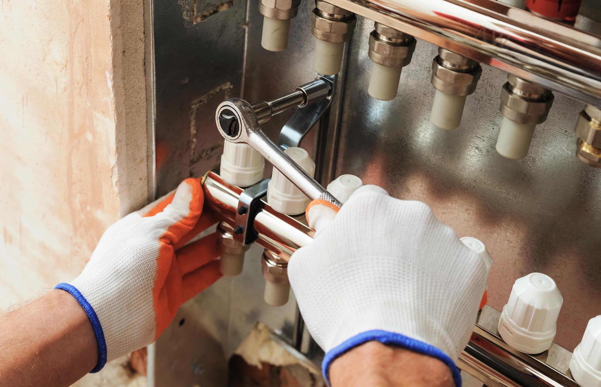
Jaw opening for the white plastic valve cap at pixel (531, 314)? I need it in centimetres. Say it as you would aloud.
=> four centimetres
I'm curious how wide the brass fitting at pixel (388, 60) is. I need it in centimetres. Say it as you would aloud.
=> three centimetres
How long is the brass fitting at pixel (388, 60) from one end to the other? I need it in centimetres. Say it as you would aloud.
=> five centimetres
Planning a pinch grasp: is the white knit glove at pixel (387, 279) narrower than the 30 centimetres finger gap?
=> yes
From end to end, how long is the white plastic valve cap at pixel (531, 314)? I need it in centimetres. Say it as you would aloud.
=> five centimetres
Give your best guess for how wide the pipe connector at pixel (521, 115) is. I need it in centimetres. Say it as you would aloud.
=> three centimetres
